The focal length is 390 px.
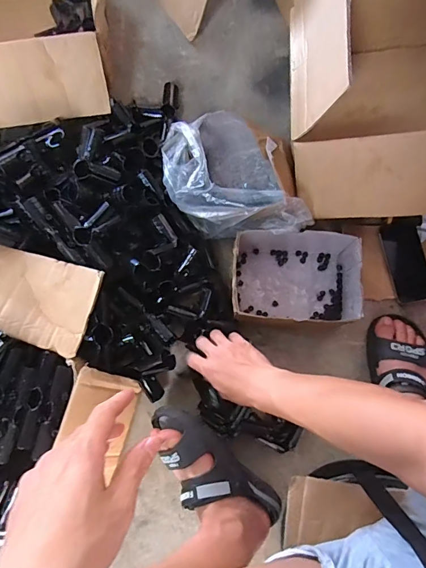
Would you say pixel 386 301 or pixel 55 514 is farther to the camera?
pixel 386 301

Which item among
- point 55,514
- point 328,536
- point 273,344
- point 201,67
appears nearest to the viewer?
point 55,514

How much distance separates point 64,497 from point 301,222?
0.523 metres

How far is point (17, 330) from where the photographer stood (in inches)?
22.83

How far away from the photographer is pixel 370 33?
2.594 feet

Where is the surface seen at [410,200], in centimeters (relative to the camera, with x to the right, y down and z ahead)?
(33.9, -14.3, 67.2)

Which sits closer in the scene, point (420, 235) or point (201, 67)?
point (420, 235)

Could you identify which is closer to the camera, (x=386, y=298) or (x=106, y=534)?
(x=106, y=534)

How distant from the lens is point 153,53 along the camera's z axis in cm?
84.1

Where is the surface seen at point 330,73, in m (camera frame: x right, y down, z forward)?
(0.168, -0.301, 0.561)

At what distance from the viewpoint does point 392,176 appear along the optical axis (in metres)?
0.650

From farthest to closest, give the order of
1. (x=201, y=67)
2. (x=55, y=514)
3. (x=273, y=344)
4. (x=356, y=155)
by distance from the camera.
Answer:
(x=201, y=67), (x=273, y=344), (x=356, y=155), (x=55, y=514)

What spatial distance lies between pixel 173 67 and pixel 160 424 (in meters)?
0.718

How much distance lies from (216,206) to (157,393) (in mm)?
328

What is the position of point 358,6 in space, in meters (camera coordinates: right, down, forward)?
(0.287, -0.549, 0.775)

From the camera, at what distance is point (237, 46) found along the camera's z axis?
0.849 meters

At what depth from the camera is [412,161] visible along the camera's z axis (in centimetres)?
63.9

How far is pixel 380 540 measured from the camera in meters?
0.432

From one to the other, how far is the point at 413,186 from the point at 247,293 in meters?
0.335

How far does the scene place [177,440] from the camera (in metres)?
0.588

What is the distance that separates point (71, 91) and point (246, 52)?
38.4cm

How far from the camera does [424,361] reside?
0.652 meters

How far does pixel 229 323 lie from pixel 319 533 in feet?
1.087
